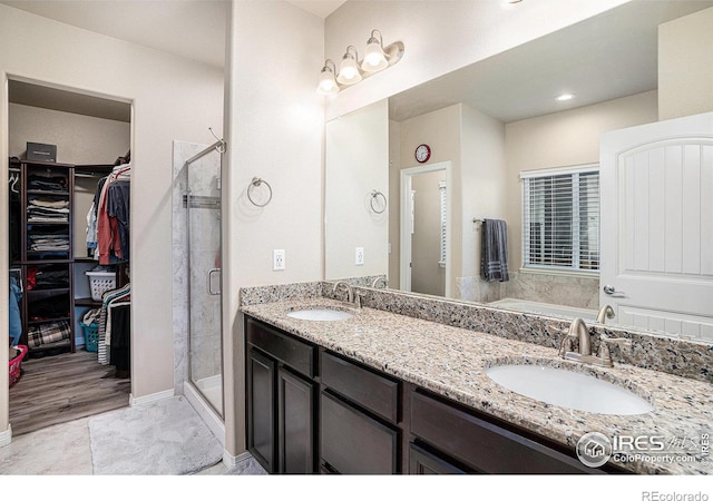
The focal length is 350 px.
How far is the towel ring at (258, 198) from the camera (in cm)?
201.8
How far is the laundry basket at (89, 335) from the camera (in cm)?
388.5
